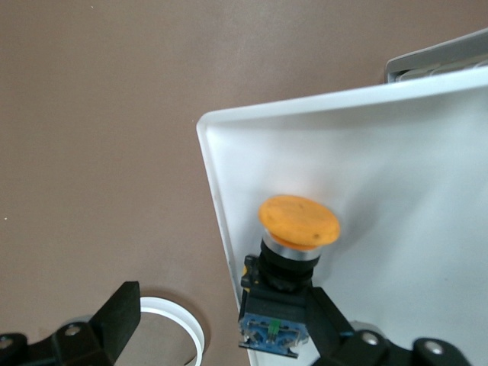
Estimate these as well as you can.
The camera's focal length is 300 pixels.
What lateral offset do the fingertips have to make up to be aligned with the button at column 297, row 224?
Options: 4cm to the right | 4cm to the left
4cm to the right
Depth of the button at column 297, row 224 from the viewer?
Options: 7cm | 14cm | 3cm
14cm
